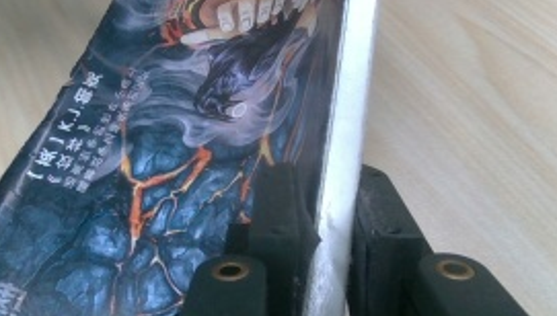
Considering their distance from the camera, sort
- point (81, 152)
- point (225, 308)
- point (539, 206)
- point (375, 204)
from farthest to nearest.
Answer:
point (81, 152) → point (539, 206) → point (375, 204) → point (225, 308)

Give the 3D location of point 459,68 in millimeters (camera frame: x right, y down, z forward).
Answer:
(79, -39, 196)

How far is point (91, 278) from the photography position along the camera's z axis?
16.8 cm

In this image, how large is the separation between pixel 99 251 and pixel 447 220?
0.436ft

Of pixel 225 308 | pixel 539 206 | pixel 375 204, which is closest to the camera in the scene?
pixel 225 308

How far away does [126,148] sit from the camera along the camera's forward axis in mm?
192

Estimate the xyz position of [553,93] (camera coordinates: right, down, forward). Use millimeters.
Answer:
(114, -27, 185)

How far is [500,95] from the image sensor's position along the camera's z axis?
18.7 centimetres

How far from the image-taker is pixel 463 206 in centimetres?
16.7

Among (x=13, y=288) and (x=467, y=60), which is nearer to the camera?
(x=13, y=288)

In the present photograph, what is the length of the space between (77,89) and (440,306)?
7.82 inches

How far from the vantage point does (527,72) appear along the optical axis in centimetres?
19.1

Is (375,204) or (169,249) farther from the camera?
(169,249)

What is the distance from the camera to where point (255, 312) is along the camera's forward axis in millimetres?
60

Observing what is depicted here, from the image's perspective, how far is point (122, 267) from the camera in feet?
0.555

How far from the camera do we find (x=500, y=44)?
20.0 cm

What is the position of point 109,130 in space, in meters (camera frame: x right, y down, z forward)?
(-0.075, -0.012, 0.197)

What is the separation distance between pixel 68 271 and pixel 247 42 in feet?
0.399

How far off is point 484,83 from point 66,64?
0.201 meters

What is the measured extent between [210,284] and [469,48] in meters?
0.179

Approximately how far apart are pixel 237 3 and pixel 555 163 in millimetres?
154

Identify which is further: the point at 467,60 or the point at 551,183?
the point at 467,60

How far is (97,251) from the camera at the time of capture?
0.566 feet
